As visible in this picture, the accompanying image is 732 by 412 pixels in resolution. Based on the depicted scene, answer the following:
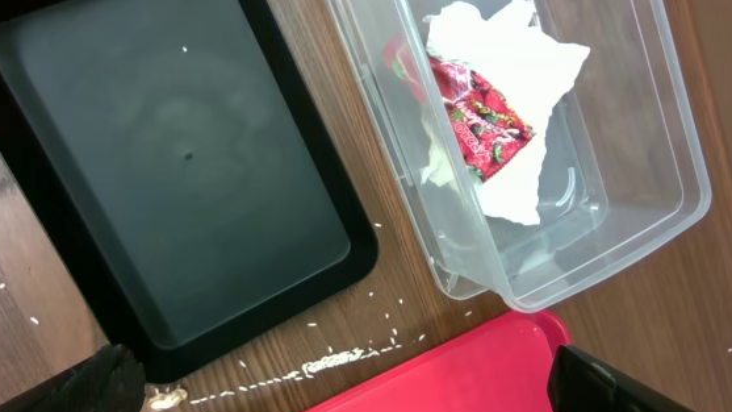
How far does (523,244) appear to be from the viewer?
0.389m

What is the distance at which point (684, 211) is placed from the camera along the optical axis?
32.1cm

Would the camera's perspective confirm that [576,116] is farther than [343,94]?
Yes

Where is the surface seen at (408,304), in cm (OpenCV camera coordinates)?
(3.5, 8.4, 36.1)

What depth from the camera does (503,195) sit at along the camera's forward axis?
36.8 centimetres

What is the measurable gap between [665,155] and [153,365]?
41.2 cm

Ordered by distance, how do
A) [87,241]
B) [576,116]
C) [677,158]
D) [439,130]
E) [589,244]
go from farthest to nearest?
[576,116]
[589,244]
[677,158]
[87,241]
[439,130]

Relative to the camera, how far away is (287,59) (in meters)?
0.323

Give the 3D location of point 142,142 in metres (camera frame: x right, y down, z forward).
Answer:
(-0.159, -0.045, 0.296)

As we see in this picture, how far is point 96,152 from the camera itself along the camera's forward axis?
0.943 ft

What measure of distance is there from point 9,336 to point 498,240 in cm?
37.9

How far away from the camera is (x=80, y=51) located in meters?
0.284

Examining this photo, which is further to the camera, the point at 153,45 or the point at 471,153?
the point at 471,153

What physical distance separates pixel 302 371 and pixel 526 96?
0.930 feet

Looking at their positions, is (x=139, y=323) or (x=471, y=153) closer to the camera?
(x=139, y=323)

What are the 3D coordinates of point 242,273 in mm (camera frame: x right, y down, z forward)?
(-94, 51, 318)

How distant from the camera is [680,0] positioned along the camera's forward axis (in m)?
0.450

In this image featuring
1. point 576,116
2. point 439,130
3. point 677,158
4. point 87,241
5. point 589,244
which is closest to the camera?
point 439,130

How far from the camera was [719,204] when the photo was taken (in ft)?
1.545

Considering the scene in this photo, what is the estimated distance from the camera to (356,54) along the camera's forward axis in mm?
342

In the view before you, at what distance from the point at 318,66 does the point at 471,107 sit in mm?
123

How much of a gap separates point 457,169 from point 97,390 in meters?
0.215
